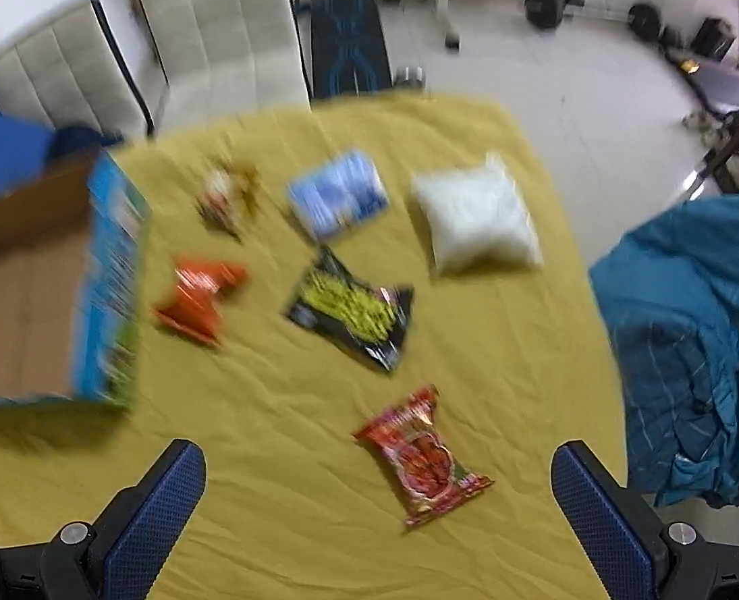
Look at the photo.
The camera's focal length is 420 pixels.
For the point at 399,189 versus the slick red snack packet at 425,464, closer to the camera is the slick red snack packet at 425,464.
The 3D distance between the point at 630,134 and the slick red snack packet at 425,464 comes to 1816 millimeters.
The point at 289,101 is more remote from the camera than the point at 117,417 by 555 millimeters.
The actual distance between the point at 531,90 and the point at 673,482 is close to 1595 millimeters.
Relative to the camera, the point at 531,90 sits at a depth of 1547 millimeters.
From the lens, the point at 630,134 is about 1475 millimeters away.
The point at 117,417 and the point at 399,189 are 404 millimeters apart.
